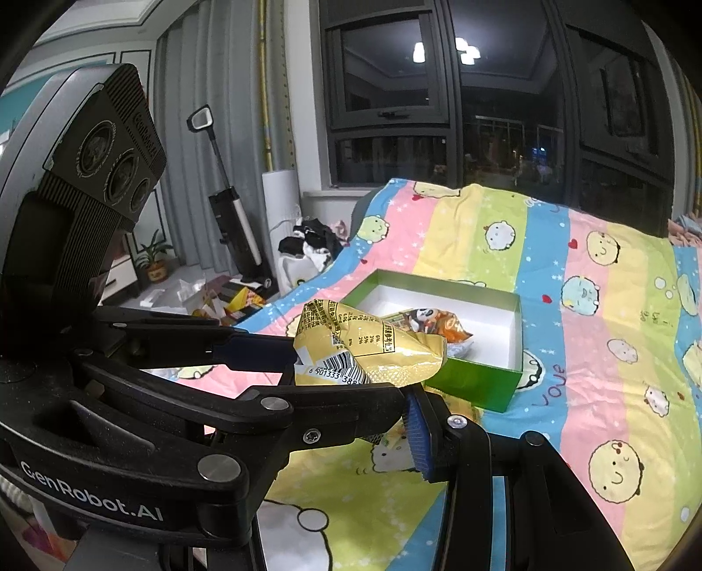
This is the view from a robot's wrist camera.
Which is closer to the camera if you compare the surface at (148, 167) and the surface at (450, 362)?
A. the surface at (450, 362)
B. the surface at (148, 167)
B.
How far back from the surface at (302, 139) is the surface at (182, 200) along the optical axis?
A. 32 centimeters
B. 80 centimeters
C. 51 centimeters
C.
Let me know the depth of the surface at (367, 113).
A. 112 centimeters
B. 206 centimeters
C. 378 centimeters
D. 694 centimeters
A.
